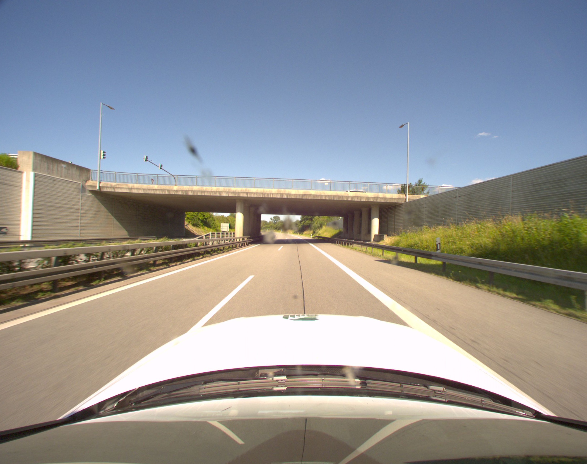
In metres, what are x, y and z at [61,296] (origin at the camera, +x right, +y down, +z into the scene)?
(-6.16, 1.70, 5.72)

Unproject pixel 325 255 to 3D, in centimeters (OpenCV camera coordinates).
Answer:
(184, 162, 1428)

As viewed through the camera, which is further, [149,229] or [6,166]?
[149,229]

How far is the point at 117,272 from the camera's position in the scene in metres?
8.08

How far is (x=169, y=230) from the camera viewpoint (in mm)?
38140

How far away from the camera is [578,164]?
377 inches

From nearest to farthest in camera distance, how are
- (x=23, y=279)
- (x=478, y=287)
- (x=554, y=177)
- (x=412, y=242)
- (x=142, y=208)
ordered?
(x=23, y=279) → (x=478, y=287) → (x=554, y=177) → (x=412, y=242) → (x=142, y=208)

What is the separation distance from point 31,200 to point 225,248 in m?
15.8

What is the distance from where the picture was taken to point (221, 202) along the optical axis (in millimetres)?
29052

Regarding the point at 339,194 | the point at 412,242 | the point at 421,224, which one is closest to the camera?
the point at 412,242

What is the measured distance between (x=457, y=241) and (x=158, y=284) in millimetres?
15016

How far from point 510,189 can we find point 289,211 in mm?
27880

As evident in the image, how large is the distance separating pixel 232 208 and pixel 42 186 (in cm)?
1992

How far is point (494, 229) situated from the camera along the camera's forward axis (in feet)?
37.5

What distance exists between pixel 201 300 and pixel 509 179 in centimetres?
1679

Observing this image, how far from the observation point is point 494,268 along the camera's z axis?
5713mm

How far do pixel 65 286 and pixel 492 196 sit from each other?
66.9 ft

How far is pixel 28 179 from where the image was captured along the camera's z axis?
18019 mm

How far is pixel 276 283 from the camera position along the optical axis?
680 centimetres

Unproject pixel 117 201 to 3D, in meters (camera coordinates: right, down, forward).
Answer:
(-21.91, -3.49, 26.71)

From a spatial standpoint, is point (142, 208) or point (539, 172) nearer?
point (539, 172)

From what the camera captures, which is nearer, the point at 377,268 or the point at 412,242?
the point at 377,268

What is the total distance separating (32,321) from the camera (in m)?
4.03
